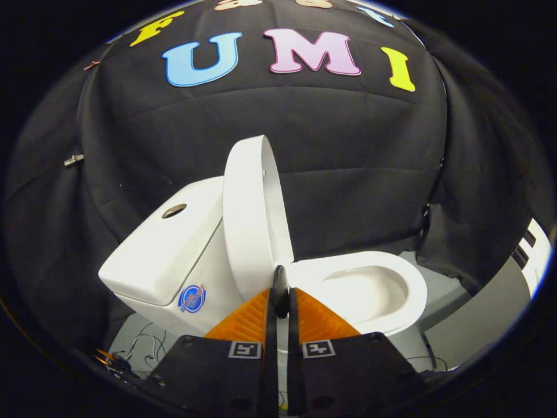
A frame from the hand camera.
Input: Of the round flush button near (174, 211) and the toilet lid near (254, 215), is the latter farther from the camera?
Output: No.
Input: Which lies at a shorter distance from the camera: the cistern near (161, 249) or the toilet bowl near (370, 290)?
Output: cistern
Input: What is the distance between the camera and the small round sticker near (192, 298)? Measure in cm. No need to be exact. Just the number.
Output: 19
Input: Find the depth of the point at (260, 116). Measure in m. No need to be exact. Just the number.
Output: 0.59
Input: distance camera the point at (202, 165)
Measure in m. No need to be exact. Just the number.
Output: 0.65
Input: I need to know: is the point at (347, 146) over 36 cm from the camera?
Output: Yes.
